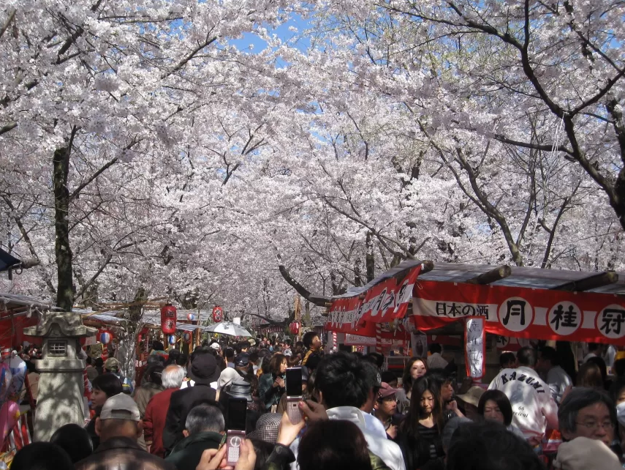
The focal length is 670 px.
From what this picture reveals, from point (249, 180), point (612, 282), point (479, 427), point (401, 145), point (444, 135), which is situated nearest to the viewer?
point (479, 427)

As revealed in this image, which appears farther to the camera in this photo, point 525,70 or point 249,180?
point 249,180

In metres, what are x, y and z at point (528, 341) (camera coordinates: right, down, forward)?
(3.88, 1.92, 12.17)

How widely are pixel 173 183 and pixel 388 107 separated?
6.39 metres

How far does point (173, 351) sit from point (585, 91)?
8.06 meters

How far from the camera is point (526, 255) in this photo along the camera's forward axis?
19.4 m

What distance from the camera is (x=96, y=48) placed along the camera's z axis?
8.10 metres

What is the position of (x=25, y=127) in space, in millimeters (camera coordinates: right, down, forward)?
(-3619, -1359, 8311)

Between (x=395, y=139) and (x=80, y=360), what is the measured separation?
1345 cm

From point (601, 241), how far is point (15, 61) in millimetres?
17215

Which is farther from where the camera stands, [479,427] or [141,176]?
[141,176]

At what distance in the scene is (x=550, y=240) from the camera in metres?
13.5

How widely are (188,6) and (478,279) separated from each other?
5.55 metres

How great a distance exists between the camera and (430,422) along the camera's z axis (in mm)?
5110

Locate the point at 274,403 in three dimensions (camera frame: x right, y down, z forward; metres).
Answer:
(-0.49, 2.14, 8.53)

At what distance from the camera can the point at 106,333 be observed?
66.2ft

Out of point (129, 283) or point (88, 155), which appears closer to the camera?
point (88, 155)

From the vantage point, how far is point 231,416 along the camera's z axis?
9.16ft

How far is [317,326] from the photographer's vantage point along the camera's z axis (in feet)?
128

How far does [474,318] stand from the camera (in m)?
8.24

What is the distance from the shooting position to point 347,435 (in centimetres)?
259

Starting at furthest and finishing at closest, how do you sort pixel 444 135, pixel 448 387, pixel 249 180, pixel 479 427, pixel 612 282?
pixel 249 180 → pixel 444 135 → pixel 612 282 → pixel 448 387 → pixel 479 427

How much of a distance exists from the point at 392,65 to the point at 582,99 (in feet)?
10.6
